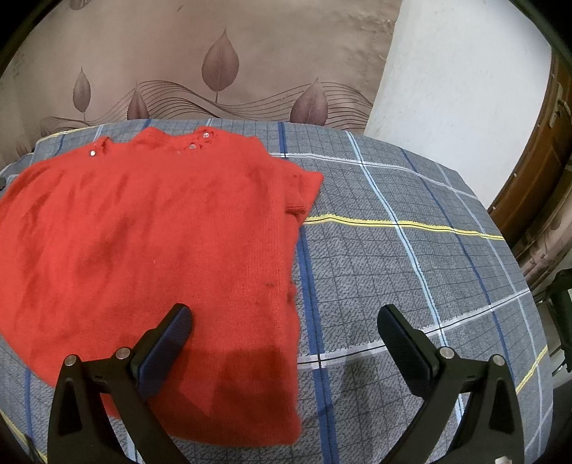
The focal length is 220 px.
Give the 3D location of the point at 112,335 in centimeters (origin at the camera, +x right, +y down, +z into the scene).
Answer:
(-9.7, 5.2, 8.7)

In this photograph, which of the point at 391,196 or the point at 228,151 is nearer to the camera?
the point at 228,151

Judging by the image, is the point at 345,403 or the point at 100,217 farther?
the point at 100,217

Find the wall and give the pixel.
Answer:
(222, 54)

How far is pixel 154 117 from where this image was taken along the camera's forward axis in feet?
0.876

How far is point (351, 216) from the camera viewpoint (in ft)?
0.639

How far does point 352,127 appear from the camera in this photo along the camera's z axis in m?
0.312

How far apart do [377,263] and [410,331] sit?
91mm

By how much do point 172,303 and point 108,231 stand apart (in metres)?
0.076

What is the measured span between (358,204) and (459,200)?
0.769ft

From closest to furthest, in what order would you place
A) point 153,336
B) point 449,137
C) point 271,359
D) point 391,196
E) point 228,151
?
point 153,336, point 271,359, point 228,151, point 391,196, point 449,137

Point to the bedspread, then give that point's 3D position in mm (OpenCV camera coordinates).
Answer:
(411, 271), at (107, 25, 164)

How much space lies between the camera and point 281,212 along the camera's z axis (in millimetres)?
146

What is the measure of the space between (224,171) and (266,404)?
169mm

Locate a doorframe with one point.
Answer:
(536, 171)

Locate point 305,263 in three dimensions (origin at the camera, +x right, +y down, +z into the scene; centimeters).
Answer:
(1.4, 1.5, 15.3)

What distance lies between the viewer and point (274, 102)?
10.91 inches

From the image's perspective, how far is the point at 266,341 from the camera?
0.334 ft

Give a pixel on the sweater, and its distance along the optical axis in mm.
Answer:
(150, 250), 121 mm

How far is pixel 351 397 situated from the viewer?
0.096 m

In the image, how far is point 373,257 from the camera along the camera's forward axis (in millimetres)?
166
